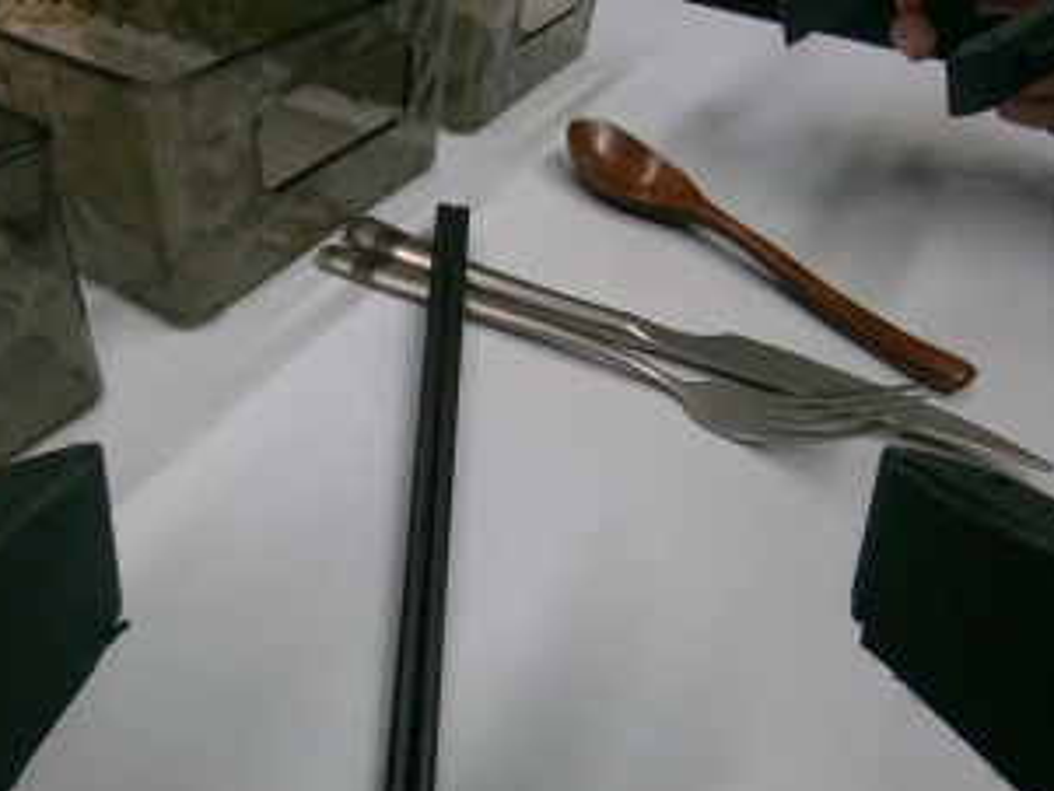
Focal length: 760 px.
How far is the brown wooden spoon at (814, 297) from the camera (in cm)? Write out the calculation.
Physical span ≈ 17.4 cm
Edge pixels: (568, 134), (953, 390)
Span in pixels = √((953 − 568)² + (390 − 134)²) = 462 px
Distance = focal length × physical span / span in pixels = 760 × 17.4 / 462 = 28.6 cm
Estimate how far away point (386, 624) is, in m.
0.174
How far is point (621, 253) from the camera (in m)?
0.291
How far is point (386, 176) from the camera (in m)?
0.296
